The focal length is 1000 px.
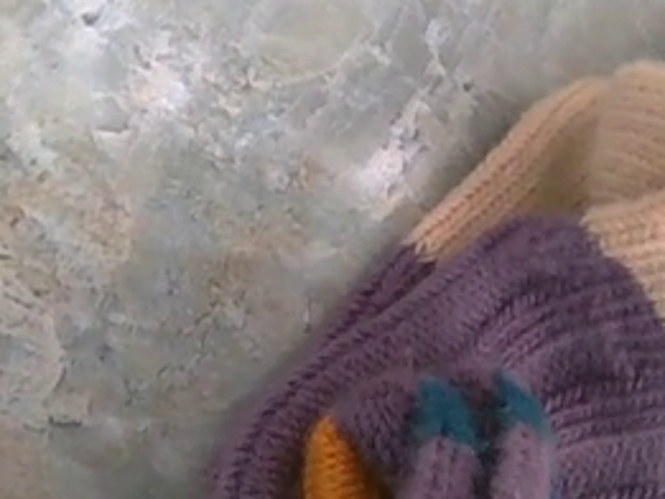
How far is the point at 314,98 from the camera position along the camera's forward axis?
0.314 feet

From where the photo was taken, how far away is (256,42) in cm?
9.1

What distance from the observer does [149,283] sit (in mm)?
87

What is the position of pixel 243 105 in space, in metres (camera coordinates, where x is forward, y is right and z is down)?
(0.091, -0.008, -0.013)

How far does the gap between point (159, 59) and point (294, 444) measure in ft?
0.119

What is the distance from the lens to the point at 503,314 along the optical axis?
0.099 meters

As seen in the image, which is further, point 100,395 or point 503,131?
point 503,131

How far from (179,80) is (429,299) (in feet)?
0.107

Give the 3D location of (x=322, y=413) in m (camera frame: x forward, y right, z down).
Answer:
(0.093, -0.001, 0.015)

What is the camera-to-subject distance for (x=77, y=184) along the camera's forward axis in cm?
8.2

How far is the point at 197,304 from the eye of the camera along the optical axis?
91 millimetres

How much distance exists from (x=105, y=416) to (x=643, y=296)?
5.3 cm

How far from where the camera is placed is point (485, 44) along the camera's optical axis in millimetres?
109

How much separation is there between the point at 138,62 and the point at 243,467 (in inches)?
1.44

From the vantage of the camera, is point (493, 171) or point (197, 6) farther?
point (493, 171)

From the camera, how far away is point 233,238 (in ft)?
0.302

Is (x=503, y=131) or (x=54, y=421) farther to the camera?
(x=503, y=131)

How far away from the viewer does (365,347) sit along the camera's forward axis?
3.86 inches

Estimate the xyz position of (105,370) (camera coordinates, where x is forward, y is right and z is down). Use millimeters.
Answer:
(86, -19, 10)

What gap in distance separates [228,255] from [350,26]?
25 millimetres
